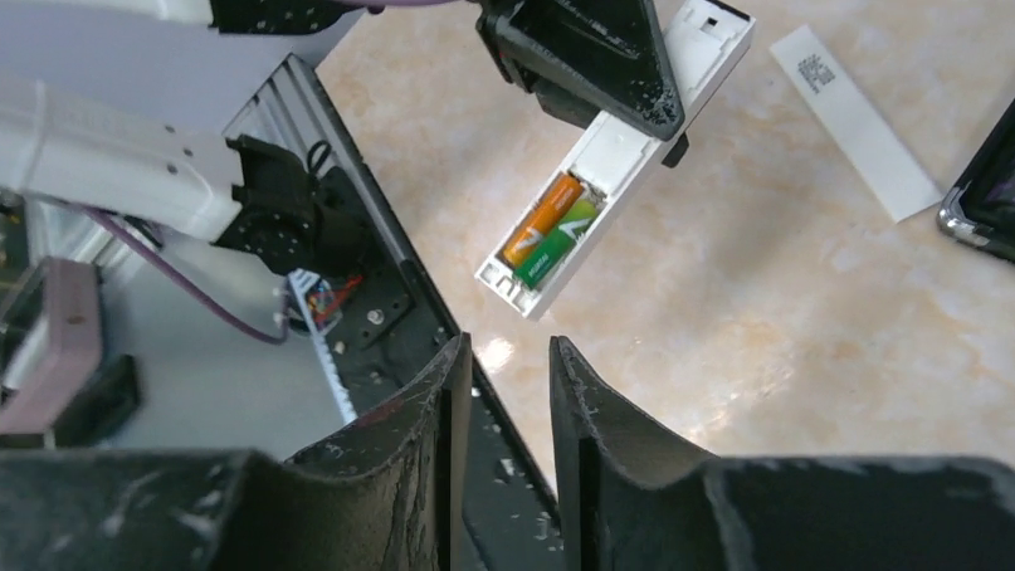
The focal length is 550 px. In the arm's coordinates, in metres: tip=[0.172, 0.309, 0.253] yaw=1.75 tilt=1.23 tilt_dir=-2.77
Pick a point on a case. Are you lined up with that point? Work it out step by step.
Case: pixel (1010, 156)
Spot straight below the gripper: (689, 408)
Offset right in the image ≈ 0.182 m
Offset up in the image ≈ 0.118 m
Image right, in the arm's axes = (cos(yaw), sin(yaw)) = (cos(1.75), sin(1.75)) = (-0.178, 0.984)
Image up, in the arm's axes = (-sin(yaw), cos(yaw)) = (-0.984, -0.178)
Move = offset right * image right + offset up * image up = 0.182 * (-0.178, 0.984) + 0.118 * (-0.984, -0.178) = (-0.149, 0.158) m
Goal = tip + move = (0.172, 0.309) + (-0.149, 0.158) = (0.023, 0.467) m
Distance to move = sqrt((-0.149)^2 + 0.158^2) = 0.217 m
Lined up (within 0.02 m)? 0.217 >= 0.02, so no
